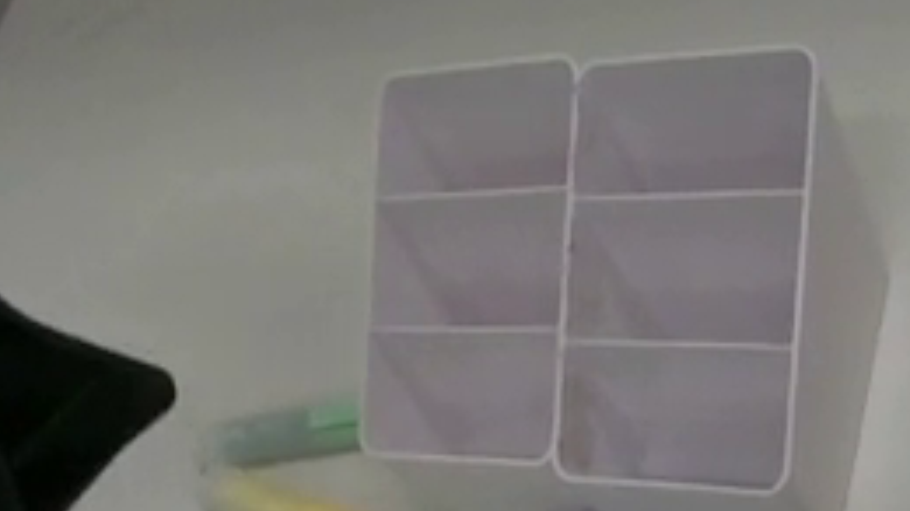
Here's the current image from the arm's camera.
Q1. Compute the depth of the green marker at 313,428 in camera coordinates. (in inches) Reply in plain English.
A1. In this image, the depth of the green marker at 313,428 is roughly 26.3 in.

